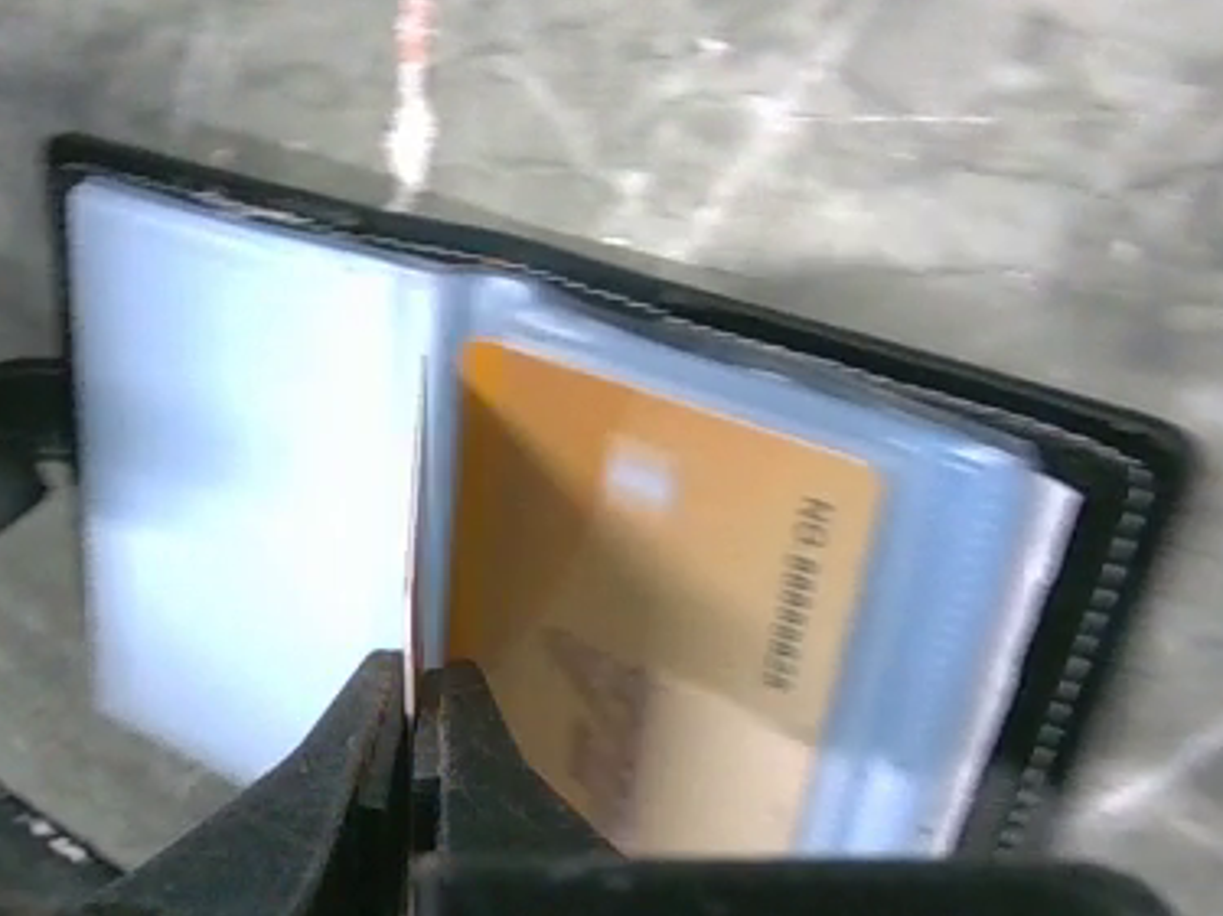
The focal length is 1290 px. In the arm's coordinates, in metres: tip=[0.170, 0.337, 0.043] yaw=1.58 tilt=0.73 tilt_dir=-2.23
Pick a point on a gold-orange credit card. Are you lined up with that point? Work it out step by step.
Gold-orange credit card: at (657, 552)
Going straight down, the gripper lands at: (534, 608)
Offset right in the image: about 0.015 m
Offset up in the image: about 0.013 m
Image right, in the arm's axes = (cos(yaw), sin(yaw)) = (cos(1.58), sin(1.58)) = (-0.009, 1.000)
Image up, in the arm's axes = (-sin(yaw), cos(yaw)) = (-1.000, -0.009)
Move = offset right * image right + offset up * image up = 0.015 * (-0.009, 1.000) + 0.013 * (-1.000, -0.009) = (-0.013, 0.015) m
Goal = tip + move = (0.170, 0.337) + (-0.013, 0.015) = (0.157, 0.352) m
Length of the move = sqrt((-0.013)^2 + 0.015^2) = 0.01985 m
Lined up (within 0.02 m)? 0.01985 < 0.02, so yes
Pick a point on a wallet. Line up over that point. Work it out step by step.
Wallet: at (787, 585)
Going straight down, the gripper lands at: (534, 608)
Offset right in the image: about 0.031 m
Offset up in the image: about 0.013 m
Image right, in the arm's axes = (cos(yaw), sin(yaw)) = (cos(1.58), sin(1.58)) = (-0.009, 1.000)
Image up, in the arm's axes = (-sin(yaw), cos(yaw)) = (-1.000, -0.009)
Move = offset right * image right + offset up * image up = 0.031 * (-0.009, 1.000) + 0.013 * (-1.000, -0.009) = (-0.013, 0.031) m
Goal = tip + move = (0.170, 0.337) + (-0.013, 0.031) = (0.157, 0.368) m
Length of the move = sqrt((-0.013)^2 + 0.031^2) = 0.034 m
Lined up before moving (within 0.02 m)? 0.034 >= 0.02, so no
